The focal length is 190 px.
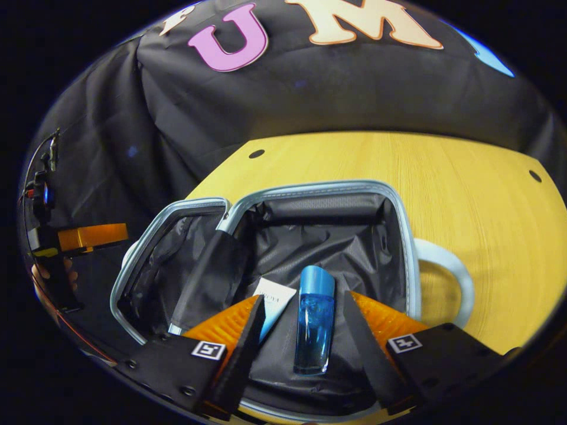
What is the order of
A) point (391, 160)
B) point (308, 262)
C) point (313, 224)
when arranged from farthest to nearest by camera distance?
point (391, 160) → point (313, 224) → point (308, 262)

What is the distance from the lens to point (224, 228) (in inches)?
10.08

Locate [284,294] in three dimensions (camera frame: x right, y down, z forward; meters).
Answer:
(-0.001, 0.115, 0.216)

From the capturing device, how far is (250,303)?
4.99 inches

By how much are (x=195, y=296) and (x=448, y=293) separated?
0.308m

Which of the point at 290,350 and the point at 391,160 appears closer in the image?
the point at 290,350

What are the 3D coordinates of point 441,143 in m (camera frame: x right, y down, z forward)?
(0.427, -0.223, 0.355)

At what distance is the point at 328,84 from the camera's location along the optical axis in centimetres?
40.1

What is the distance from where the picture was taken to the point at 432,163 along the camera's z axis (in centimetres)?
31.7

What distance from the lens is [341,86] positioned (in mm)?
395

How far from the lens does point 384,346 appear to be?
58 millimetres

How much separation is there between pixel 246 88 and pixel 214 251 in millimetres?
570

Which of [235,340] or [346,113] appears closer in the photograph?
[235,340]

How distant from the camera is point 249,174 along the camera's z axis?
494 mm

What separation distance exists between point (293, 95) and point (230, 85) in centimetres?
22.5

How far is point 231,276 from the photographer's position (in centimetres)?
23.0

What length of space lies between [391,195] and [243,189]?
339mm

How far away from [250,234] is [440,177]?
0.385 metres

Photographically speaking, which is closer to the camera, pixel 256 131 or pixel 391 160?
pixel 391 160

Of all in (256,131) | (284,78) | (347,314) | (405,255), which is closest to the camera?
(347,314)

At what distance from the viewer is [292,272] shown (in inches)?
9.44

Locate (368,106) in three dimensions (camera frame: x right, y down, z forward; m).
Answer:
(0.227, -0.339, 0.415)

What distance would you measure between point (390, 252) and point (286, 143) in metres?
0.503
